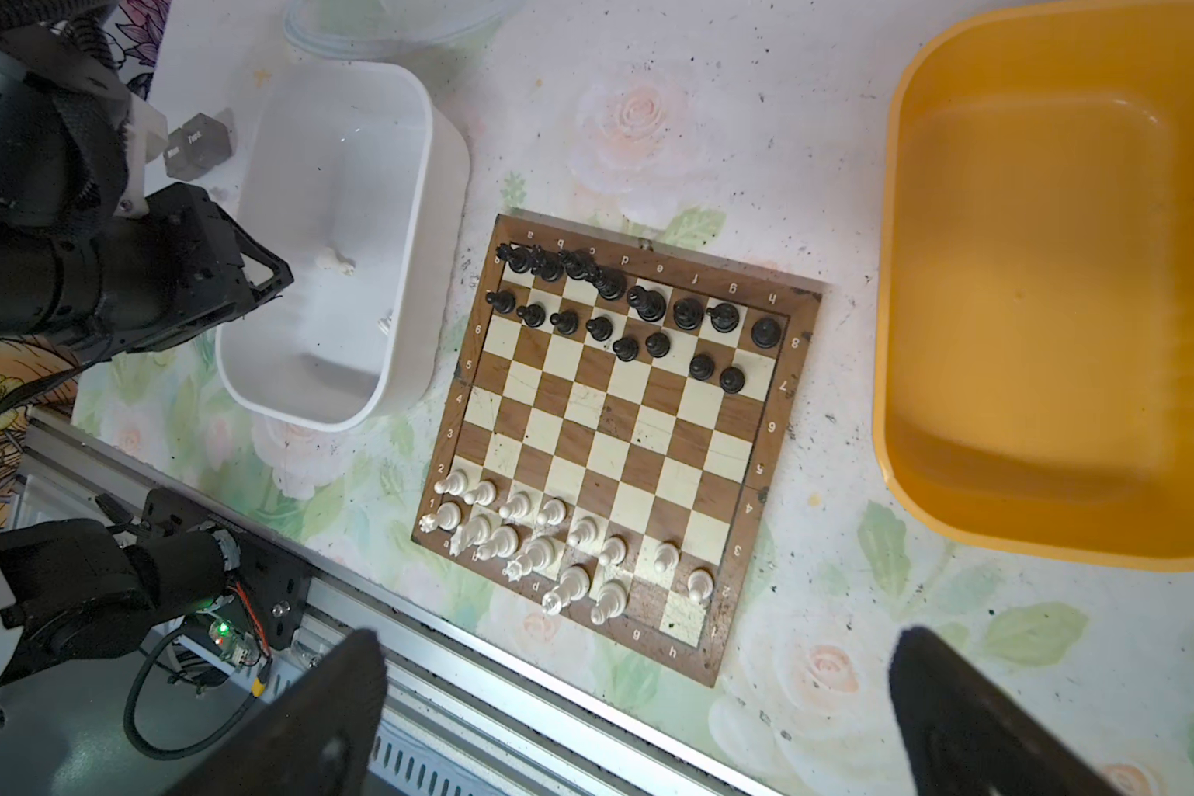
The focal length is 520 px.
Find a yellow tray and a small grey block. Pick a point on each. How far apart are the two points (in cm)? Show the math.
Yellow tray: pixel (888, 269), depth ≈ 26.3 cm
Small grey block: pixel (194, 144), depth ≈ 48.1 cm
Gap in the image plane ≈ 55.5 cm
Depth gap = 48.1 − 26.3 = 21.8 cm
Distance = √(gap in the image plane² + depth gap²) = √(55.5² + 21.8²) = 59.6 cm
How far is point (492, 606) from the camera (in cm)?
39.0
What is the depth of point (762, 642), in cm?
33.3
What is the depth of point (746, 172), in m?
0.35
